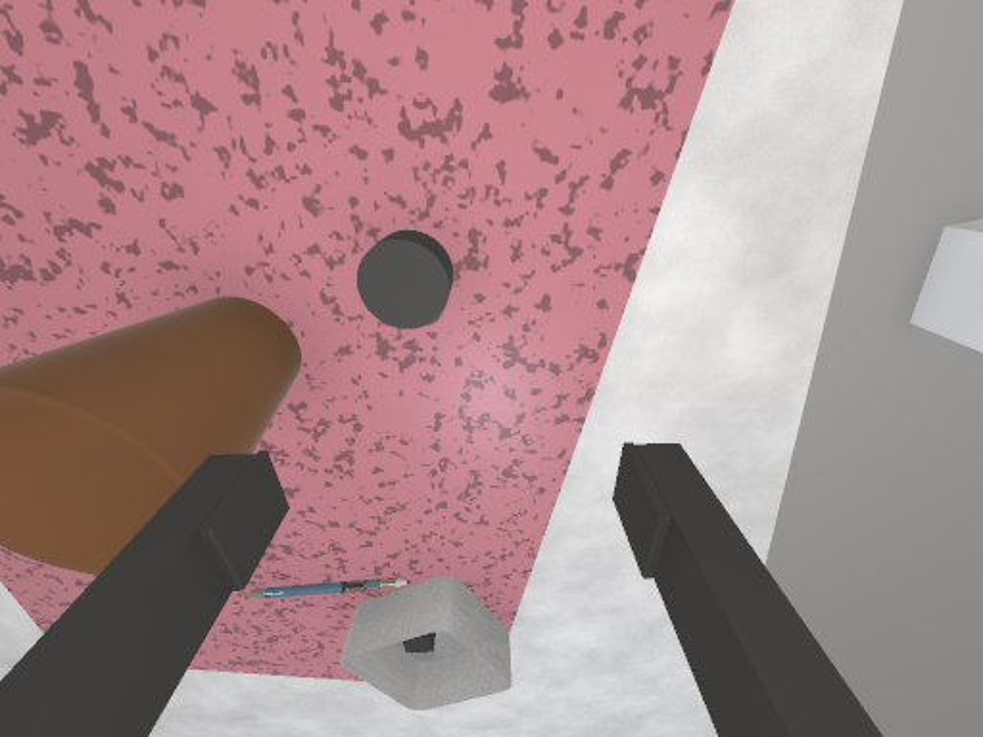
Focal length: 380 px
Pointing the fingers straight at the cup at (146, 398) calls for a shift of 95 mm to the left and 3 mm up.
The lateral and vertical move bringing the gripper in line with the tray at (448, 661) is 30 mm to the left and 365 mm down.
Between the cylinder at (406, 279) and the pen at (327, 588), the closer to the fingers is the cylinder.
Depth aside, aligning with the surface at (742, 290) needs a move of 141 mm to the right and 9 mm up.
